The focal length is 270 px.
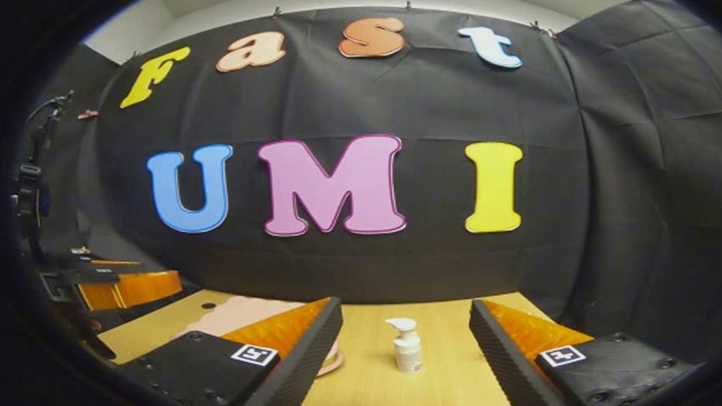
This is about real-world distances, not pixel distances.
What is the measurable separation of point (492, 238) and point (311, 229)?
19.37 inches

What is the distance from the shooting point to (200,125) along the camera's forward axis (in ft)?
2.28

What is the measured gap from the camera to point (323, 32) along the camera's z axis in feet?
2.30

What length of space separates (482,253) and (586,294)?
44.3 centimetres

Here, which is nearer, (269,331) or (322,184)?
(269,331)

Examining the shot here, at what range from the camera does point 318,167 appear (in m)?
0.68

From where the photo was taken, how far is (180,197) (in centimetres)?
69.1

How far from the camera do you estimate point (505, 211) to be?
644mm

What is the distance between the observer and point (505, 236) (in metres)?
0.65

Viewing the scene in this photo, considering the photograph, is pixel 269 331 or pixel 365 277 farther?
pixel 365 277

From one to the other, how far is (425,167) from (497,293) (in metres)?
0.48

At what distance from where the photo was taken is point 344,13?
0.70 metres

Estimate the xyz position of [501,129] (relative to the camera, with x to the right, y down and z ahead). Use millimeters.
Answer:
(389, -238, 647)

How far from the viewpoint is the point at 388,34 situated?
685 mm

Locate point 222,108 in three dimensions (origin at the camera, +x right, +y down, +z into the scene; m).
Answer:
(-0.450, -0.330, 0.714)

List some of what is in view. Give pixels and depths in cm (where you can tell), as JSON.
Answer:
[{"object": "small white pump bottle", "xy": [406, 346], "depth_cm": 37.9}, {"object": "suitcase", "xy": [235, 314]}]

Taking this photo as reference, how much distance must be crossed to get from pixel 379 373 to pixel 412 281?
32.4cm
